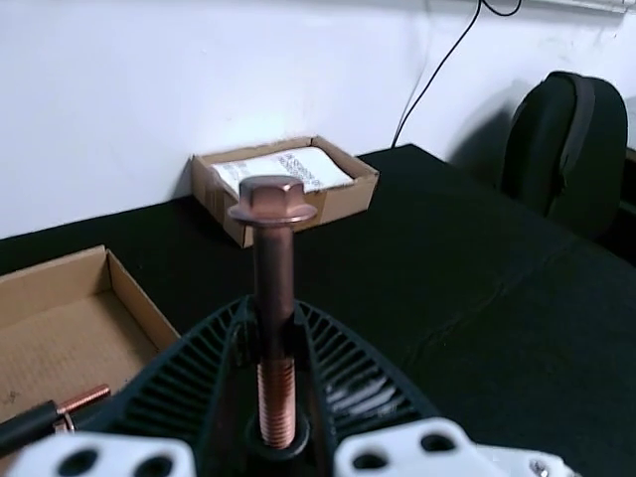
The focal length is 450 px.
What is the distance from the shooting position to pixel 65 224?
430 millimetres

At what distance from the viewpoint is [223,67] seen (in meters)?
0.445

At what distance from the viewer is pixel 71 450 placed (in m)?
0.070

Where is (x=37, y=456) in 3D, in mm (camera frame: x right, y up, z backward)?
(-43, -33, -68)

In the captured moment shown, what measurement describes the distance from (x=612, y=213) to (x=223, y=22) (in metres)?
1.001

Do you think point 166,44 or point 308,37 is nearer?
point 166,44

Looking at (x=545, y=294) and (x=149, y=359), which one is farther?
(x=545, y=294)

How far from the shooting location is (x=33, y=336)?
12.91 inches

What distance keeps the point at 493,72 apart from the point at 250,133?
50.2cm

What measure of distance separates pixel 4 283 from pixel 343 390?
0.315 m

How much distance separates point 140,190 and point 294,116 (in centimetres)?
20.0

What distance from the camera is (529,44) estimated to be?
81.4 cm

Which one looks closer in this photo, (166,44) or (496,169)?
(166,44)

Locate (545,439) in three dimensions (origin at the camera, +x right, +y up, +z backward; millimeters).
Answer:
(168, -149, -334)

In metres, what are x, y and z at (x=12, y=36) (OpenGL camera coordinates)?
(-0.221, 0.146, -0.321)

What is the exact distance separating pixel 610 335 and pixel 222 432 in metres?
0.473

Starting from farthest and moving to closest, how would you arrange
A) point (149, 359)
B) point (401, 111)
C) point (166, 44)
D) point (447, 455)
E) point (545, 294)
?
point (401, 111), point (545, 294), point (166, 44), point (149, 359), point (447, 455)

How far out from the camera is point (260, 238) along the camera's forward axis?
0.376 feet

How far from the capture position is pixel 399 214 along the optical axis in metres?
0.563

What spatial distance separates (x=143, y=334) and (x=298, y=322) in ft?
0.878

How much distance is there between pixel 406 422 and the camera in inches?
3.12

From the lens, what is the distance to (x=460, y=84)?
2.439ft

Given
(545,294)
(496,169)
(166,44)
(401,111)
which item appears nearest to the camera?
(166,44)
